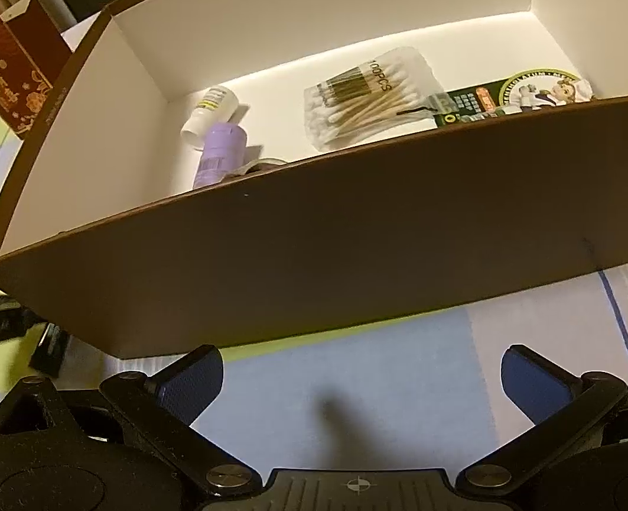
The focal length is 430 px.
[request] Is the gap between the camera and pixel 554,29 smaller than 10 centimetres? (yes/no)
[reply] no
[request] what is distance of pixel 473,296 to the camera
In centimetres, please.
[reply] 20.1 centimetres
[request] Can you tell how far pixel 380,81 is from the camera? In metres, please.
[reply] 0.274 metres
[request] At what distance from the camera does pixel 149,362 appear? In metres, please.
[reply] 0.248 metres
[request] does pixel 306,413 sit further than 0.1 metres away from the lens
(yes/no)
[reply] yes
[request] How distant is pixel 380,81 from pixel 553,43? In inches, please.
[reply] 5.8 inches
